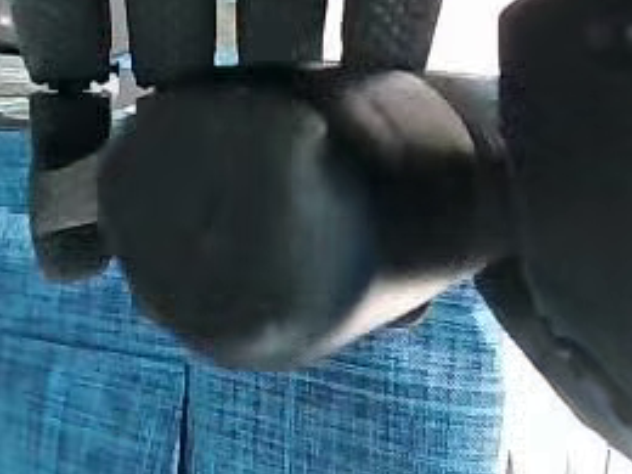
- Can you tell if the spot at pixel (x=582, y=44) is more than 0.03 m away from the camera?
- Yes
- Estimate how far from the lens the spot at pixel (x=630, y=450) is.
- Around 0.088 m
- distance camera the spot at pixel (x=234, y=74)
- Around 0.073 m
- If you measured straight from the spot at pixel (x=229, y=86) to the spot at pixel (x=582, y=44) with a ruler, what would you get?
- Around 0.032 m
